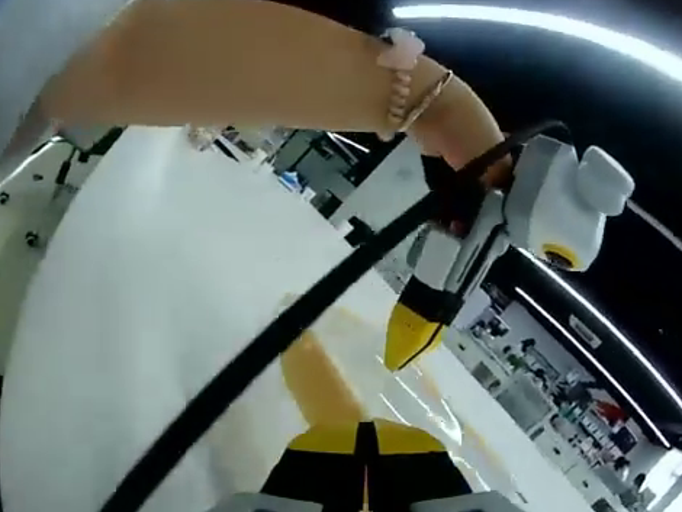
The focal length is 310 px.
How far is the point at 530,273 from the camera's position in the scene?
4205 millimetres

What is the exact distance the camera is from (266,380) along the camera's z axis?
0.216 meters

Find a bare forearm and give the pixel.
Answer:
[261,74]

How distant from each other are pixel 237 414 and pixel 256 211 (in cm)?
56.6

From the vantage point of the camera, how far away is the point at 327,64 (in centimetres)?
14.5

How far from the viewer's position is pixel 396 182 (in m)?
3.605

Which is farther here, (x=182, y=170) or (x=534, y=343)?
(x=534, y=343)

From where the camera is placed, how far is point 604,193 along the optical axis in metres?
0.123

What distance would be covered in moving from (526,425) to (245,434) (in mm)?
2327

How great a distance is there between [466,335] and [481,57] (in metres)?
2.650

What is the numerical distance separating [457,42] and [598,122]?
4.866ft

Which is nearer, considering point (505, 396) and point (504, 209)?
point (504, 209)

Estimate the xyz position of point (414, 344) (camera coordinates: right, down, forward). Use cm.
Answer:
(4.6, 5.6, 18.4)

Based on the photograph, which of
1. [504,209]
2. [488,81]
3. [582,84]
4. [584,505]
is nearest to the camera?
[504,209]

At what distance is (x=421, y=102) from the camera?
16.4 cm

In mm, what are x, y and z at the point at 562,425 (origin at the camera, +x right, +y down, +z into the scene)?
(2300, 1723, 2197)

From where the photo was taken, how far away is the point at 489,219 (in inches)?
6.40

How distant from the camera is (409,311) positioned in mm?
181
